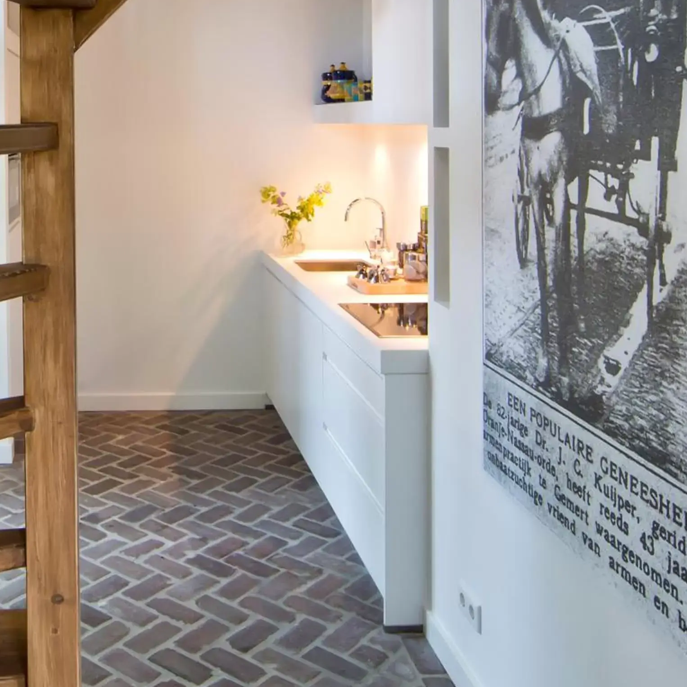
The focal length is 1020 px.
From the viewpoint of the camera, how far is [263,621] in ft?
11.8

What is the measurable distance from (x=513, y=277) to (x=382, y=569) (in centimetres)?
137

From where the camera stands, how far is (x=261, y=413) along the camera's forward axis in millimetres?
6325

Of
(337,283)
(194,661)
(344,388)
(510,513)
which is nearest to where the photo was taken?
(510,513)

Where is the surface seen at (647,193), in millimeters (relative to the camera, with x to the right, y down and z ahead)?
(548, -274, 1868)

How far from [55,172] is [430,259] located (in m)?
1.57

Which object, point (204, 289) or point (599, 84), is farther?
point (204, 289)

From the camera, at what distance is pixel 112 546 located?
4185mm

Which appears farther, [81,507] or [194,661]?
[81,507]

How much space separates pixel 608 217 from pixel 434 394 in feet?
4.44

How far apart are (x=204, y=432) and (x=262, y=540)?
170 centimetres

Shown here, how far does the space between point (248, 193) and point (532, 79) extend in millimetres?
4038

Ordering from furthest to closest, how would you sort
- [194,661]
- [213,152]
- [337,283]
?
[213,152] → [337,283] → [194,661]

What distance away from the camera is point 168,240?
623 cm

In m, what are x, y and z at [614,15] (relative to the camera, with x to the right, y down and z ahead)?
(0.52, -0.63, 1.94)

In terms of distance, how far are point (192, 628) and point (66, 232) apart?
1997 mm

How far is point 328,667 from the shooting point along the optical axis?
3289 millimetres

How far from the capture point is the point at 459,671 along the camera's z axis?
124 inches

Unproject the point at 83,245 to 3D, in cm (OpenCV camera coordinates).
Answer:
(-158, -60, 614)

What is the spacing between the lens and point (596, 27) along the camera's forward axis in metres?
2.02

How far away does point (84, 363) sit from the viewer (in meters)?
6.28

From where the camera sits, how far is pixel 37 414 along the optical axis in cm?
184

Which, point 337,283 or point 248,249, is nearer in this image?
point 337,283
